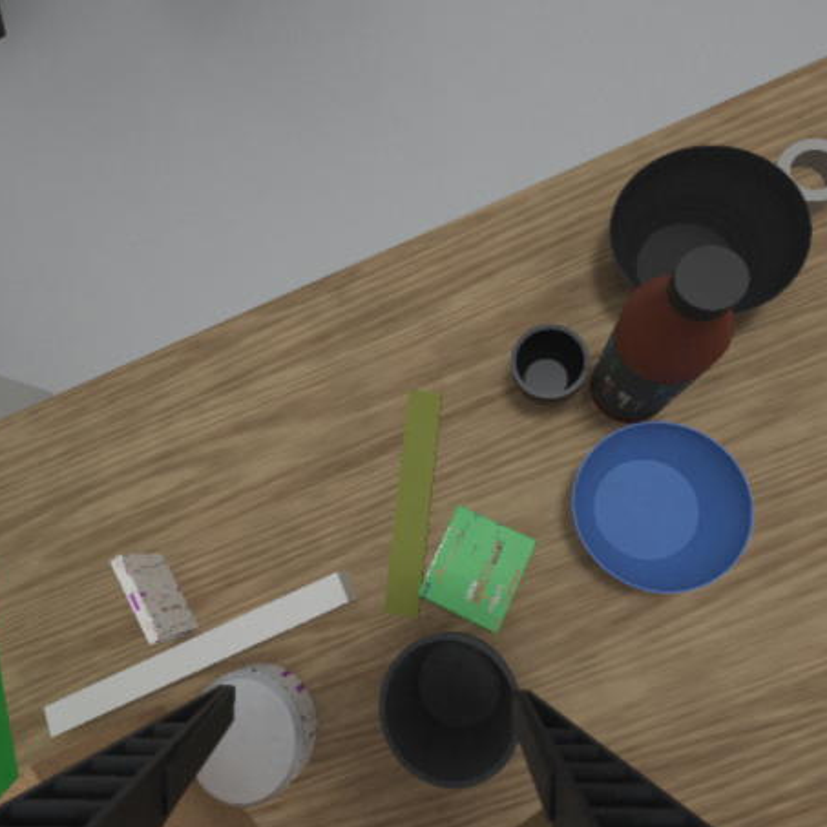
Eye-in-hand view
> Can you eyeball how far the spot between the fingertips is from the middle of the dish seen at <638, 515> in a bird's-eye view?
15 centimetres.
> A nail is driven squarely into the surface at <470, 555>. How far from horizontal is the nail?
90 degrees.
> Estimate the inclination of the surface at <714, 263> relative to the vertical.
90 degrees.
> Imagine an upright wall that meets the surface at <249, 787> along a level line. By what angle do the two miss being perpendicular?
0 degrees.
